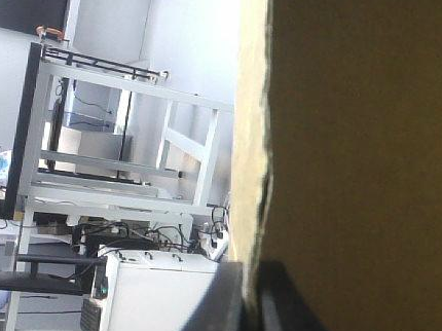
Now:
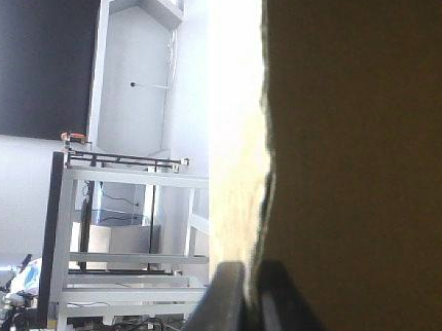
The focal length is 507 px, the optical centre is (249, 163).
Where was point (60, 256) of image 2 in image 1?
[31, 151]
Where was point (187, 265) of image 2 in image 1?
[157, 177]
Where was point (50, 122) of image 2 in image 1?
[25, 14]
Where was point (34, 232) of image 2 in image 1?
[2, 127]
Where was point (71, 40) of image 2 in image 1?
out of view
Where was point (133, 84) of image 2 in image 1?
out of view
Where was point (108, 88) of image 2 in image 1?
out of view
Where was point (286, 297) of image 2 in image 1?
on the gripper
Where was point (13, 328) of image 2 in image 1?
out of view
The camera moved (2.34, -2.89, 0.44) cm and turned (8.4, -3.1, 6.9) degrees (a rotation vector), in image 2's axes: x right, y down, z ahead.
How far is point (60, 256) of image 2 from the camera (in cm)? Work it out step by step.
In image 1: (31, 151)
Lens distortion: small
Corrected for the turn = (31, 151) rotated by (-8.4, 3.1, -6.9) degrees = (65, 249)
Shift in y = 249 − 256 = -7 px, too small to triangulate
Depth by eye ≈ 237.7 cm
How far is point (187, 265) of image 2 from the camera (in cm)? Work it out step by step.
In image 1: (157, 177)
Lens distortion: small
Corrected for the turn = (157, 177) rotated by (-8.4, 3.1, -6.9) degrees = (191, 261)
Shift in x = 191 − 187 = 4 px, too small to triangulate
Depth by eye ≈ 367.6 cm
